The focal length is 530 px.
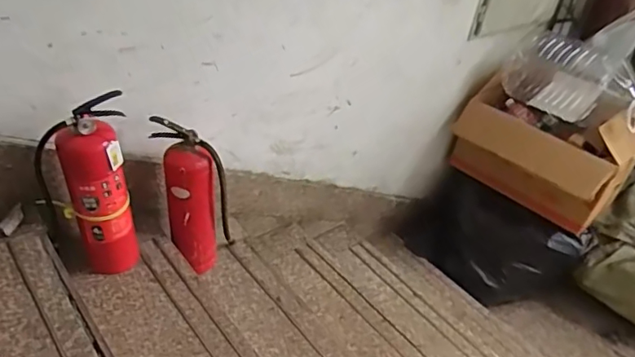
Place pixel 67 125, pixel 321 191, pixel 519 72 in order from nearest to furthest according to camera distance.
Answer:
1. pixel 67 125
2. pixel 321 191
3. pixel 519 72

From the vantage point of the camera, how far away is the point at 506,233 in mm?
2203

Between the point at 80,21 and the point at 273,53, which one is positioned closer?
the point at 80,21

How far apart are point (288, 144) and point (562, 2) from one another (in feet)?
4.438

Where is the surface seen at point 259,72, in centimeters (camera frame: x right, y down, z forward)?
(-16.9, -29.9, 154.0)

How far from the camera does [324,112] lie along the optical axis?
1.803 metres

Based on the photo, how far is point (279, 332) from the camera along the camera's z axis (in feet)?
4.554

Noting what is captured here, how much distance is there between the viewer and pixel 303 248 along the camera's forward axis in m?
1.872

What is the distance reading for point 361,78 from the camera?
1.851 meters

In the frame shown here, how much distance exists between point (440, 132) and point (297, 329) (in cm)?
121.6

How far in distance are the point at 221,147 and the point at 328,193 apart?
640 millimetres

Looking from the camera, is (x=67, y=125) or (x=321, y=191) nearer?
(x=67, y=125)

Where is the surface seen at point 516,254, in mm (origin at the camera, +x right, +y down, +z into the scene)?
(771, 302, 2146)

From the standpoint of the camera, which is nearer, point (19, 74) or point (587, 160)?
point (19, 74)

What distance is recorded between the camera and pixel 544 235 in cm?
214.3

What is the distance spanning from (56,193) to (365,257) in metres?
1.192

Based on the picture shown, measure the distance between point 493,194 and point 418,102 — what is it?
55.2cm

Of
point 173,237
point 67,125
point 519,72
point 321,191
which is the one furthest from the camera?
point 519,72

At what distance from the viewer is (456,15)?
6.529 ft

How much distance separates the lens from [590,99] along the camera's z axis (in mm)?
2171

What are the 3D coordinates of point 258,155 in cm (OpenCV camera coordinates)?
(-18.8, -7.1, 168.3)

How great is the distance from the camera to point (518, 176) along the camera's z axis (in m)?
2.106

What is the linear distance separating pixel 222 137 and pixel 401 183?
1.004 m
